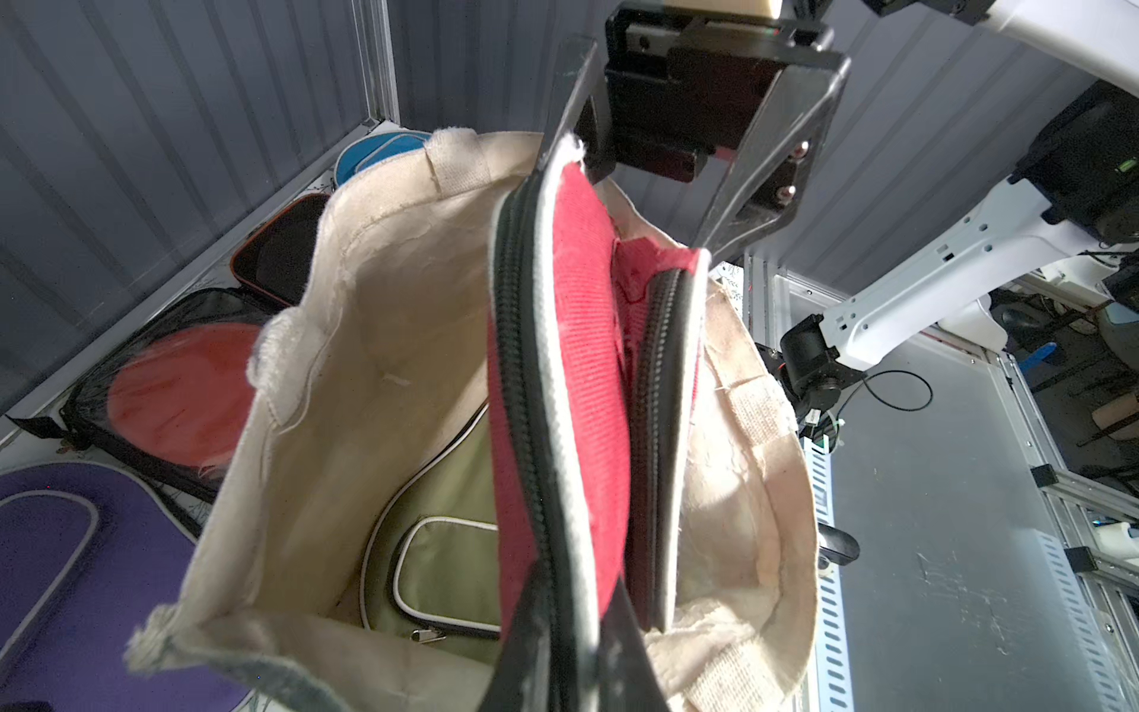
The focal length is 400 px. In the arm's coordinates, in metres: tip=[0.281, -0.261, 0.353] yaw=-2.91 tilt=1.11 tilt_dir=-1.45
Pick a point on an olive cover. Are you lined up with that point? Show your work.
Olive cover: pixel (449, 567)
Spot straight below the gripper: (569, 580)
Gap right in the image: about -0.045 m
Gap up in the image: about 0.049 m
Image right, in the arm's axes = (cos(yaw), sin(yaw)) = (cos(-2.91), sin(-2.91)) = (-0.973, -0.230)
Image up, in the arm's axes = (-sin(yaw), cos(yaw)) = (0.230, -0.973)
Move = gap right * image right + gap up * image up = -0.045 * (-0.973, -0.230) + 0.049 * (0.230, -0.973) = (0.055, -0.037) m
Goal = tip + move = (0.281, -0.261) + (0.055, -0.037) = (0.336, -0.298) m
Length of the move = sqrt(0.055^2 + (-0.037)^2) = 0.066 m
Lined up (within 0.02 m)? 0.066 >= 0.02, so no
